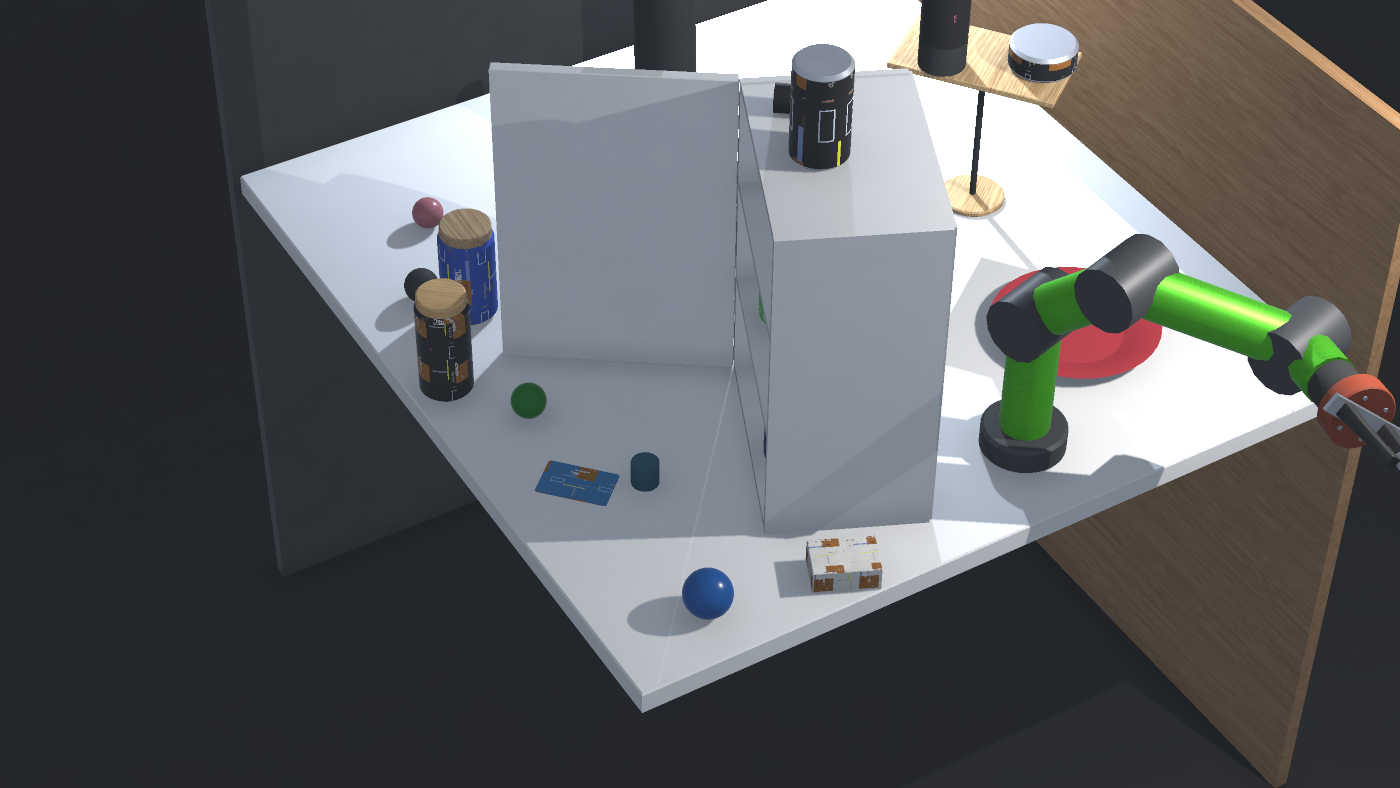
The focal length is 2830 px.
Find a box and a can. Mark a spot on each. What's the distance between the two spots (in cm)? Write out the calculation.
Box: pixel (843, 564), depth ≈ 310.6 cm
Can: pixel (821, 106), depth ≈ 293.1 cm
Gap across the image ≈ 48.6 cm
Depth gap = 310.6 − 293.1 = 17.5 cm
Straight-line distance = √(gap across the image² + depth gap²) = √(48.6² + 17.5²) = 51.7 cm
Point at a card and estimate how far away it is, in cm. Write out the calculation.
Position in the image: (577, 483)
Edges: (542, 475), (612, 490)
Span in pixels = √((612 − 542)² + (490 − 475)²) = 72 px
Actual span ≈ 8.4 cm
Depth = focal length × actual span / span in pixels = 2830 × 8.4 / 72 = 330.2 cm
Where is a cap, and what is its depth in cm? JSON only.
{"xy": [645, 471], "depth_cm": 321.3}
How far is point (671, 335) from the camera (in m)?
3.36
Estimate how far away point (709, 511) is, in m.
3.21
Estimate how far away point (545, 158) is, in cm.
320.1
